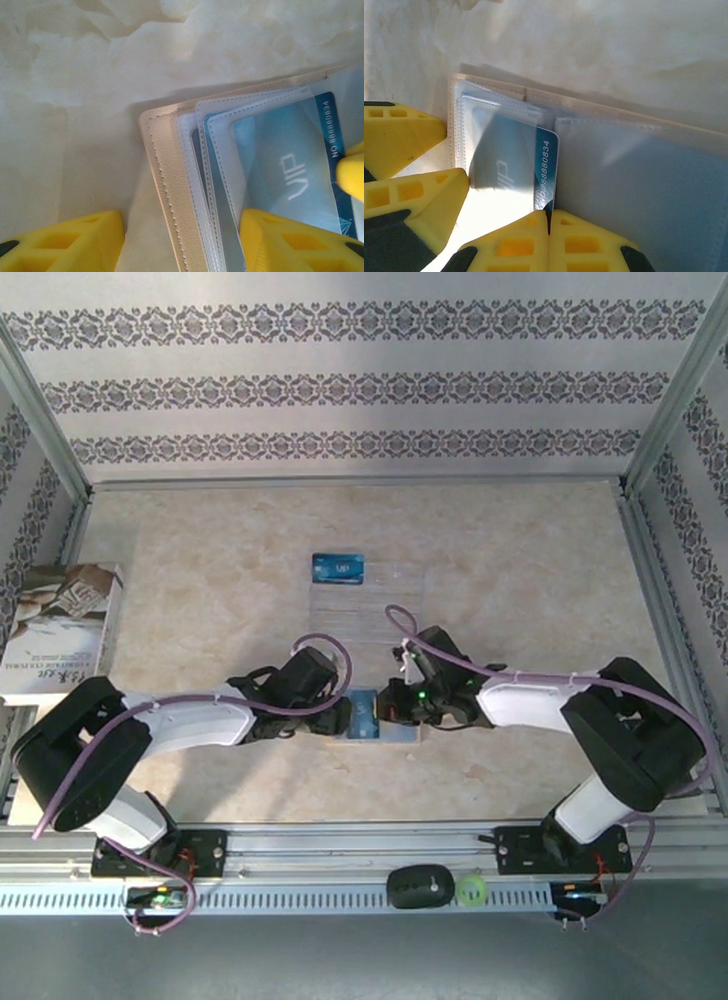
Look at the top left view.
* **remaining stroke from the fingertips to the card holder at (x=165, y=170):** 0.013 m
